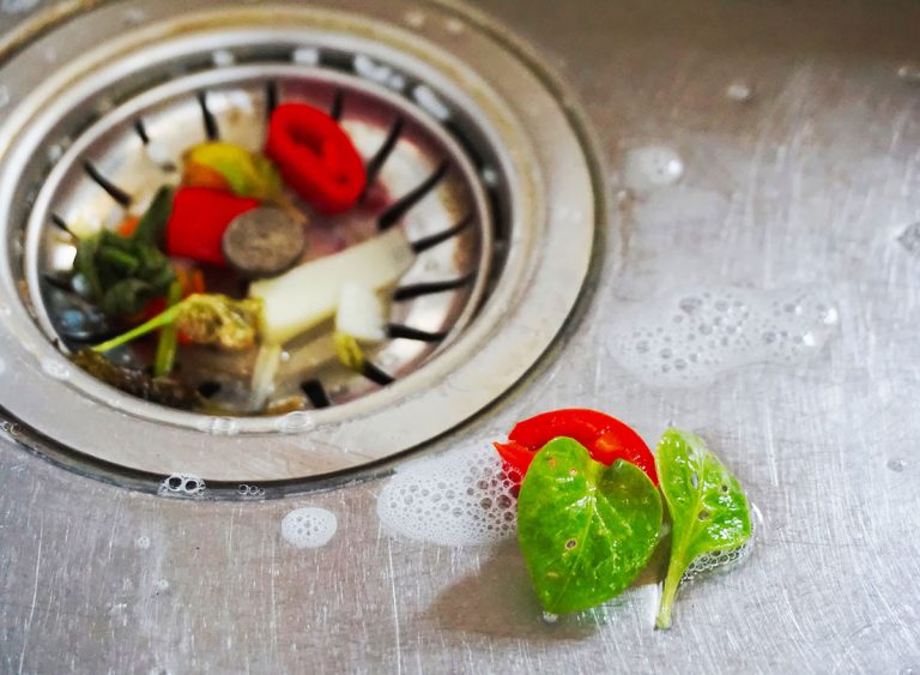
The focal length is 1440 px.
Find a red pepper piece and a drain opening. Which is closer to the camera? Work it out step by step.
Red pepper piece: at (583, 432), depth: about 22.4 cm
Drain opening: at (388, 200), depth: about 26.9 cm
Comparison: 22.4 < 26.9
Closer to the camera: red pepper piece
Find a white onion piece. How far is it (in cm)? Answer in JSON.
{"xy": [327, 284], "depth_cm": 25.5}
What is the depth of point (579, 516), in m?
0.21
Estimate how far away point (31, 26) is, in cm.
26.0
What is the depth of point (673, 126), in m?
0.26
